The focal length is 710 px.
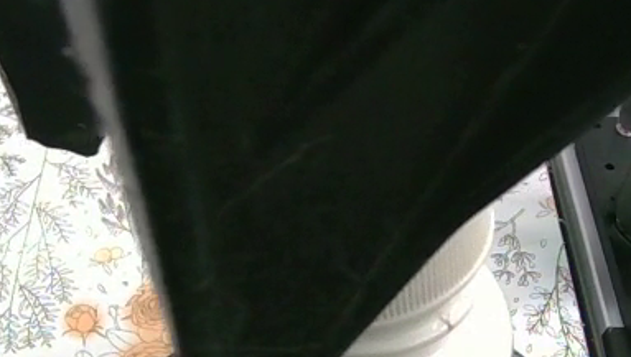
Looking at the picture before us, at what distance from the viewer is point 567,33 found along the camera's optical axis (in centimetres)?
5.1

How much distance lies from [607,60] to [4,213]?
452 millimetres

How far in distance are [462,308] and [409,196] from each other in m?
0.04

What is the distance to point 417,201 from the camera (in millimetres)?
61

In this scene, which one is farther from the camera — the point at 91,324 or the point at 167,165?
the point at 91,324

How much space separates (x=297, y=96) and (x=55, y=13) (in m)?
0.07

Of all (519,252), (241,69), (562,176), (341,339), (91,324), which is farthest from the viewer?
(562,176)

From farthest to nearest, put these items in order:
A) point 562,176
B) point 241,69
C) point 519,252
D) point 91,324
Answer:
point 562,176
point 519,252
point 91,324
point 241,69

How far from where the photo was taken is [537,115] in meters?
0.06

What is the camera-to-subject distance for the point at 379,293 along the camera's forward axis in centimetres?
6.8

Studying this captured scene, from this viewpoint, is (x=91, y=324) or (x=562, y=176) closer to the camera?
(x=91, y=324)

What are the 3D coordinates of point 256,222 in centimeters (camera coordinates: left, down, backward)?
(0.5, 0.4, -5.7)

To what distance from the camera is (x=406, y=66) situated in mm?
52

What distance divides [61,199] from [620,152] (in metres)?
0.36

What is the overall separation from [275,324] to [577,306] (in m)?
0.37

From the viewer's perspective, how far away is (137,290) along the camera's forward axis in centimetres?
40.7

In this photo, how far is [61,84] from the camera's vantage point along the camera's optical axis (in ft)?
0.38

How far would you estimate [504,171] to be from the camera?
0.197 ft

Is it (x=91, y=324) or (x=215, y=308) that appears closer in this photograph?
(x=215, y=308)

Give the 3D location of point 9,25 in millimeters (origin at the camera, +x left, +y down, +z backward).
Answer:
(44, -22, -109)

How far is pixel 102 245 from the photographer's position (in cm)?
43.0

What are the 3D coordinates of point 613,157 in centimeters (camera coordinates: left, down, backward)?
(-19.9, -1.4, -46.4)
